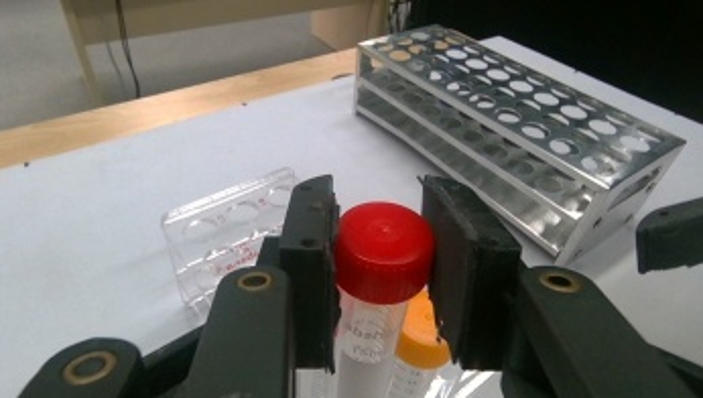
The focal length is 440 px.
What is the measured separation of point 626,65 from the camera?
41.52 inches

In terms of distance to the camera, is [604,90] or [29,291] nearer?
[29,291]

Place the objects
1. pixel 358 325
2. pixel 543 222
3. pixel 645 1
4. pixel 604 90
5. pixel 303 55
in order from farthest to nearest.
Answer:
pixel 303 55, pixel 645 1, pixel 604 90, pixel 543 222, pixel 358 325

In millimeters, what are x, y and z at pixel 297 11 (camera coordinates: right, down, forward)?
(-208, -719, 1691)

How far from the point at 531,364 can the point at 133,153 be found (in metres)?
0.379

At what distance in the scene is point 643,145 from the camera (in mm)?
299

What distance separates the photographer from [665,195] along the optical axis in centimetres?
38.1

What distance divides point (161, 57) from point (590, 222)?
2247 millimetres

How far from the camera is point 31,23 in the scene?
2.380m

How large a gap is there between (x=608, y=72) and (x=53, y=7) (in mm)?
2956

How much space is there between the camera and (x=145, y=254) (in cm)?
29.1

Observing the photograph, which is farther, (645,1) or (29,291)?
(645,1)

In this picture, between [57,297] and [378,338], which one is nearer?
[378,338]

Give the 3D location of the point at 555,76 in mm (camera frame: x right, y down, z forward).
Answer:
(248, -150, 549)

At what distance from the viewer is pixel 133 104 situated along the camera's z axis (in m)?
0.472

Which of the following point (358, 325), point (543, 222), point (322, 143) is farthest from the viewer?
point (322, 143)

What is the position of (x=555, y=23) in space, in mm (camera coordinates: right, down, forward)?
(527, -455, 1169)

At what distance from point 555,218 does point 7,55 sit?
8.571 ft

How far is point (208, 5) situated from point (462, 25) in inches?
33.48

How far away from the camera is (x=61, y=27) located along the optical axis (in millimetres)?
2354

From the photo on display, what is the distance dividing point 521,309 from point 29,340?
0.273 m

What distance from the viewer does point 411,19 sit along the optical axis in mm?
1568

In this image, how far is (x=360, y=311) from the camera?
0.099 m
